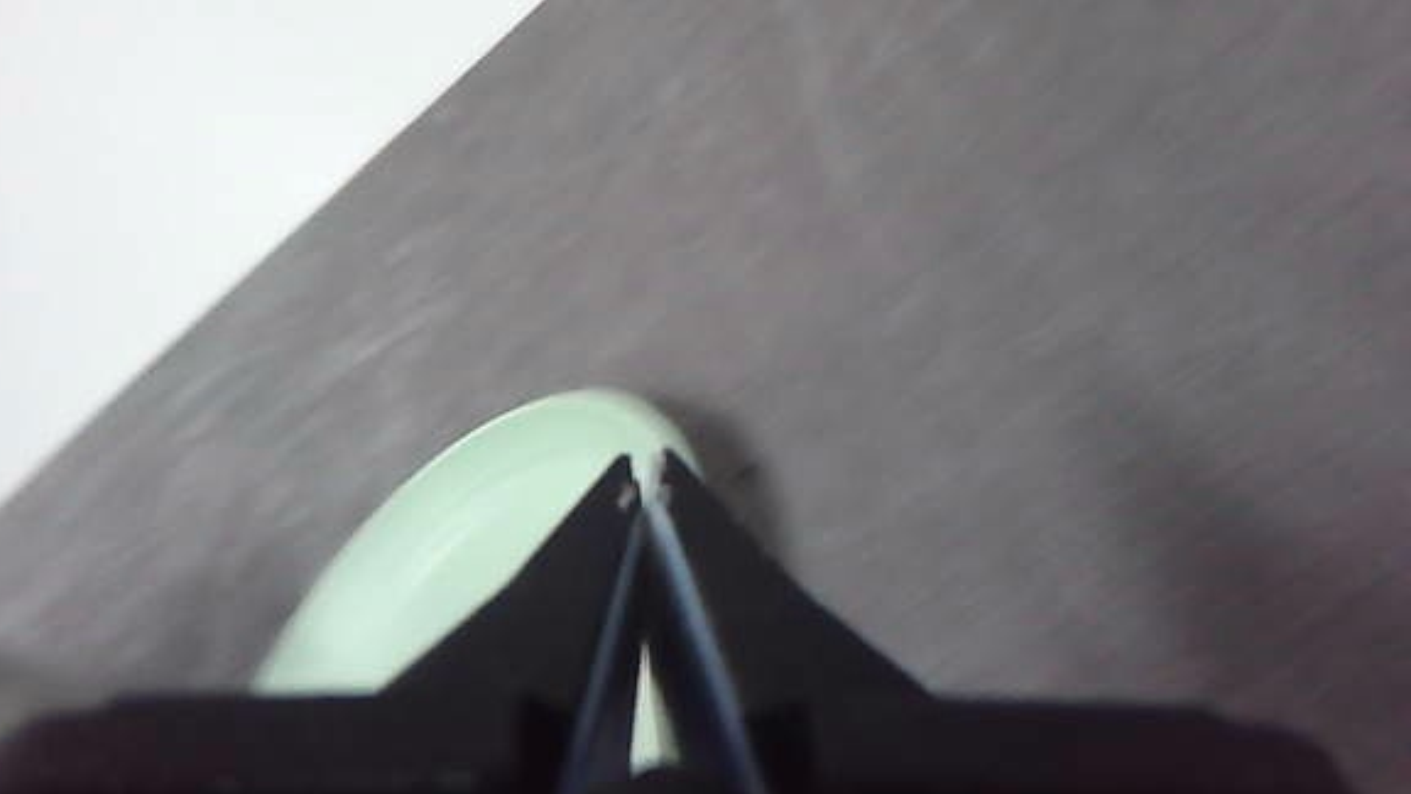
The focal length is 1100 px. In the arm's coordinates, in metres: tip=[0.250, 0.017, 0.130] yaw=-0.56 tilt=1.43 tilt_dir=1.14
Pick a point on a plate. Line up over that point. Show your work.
Plate: at (471, 542)
Going straight down, the gripper lands: below the image
Error right in the image ≈ -0.162 m
Error up in the image ≈ 0.168 m
Image right, in the arm's axes = (cos(yaw), sin(yaw)) = (cos(-0.56), sin(-0.56)) = (0.847, -0.531)
Image up, in the arm's axes = (-sin(yaw), cos(yaw)) = (0.531, 0.847)
Move = error right · image right + error up · image up = -0.162 · (0.847, -0.531) + 0.168 · (0.531, 0.847) = (-0.048, 0.228) m
Target = tip + move = (0.250, 0.017) + (-0.048, 0.228) = (0.202, 0.245) m
Distance to move = √((-0.048)² + 0.228²) = 0.233 m
Lined up before the move (within 0.02 m)? 0.233 ≥ 0.02, so no
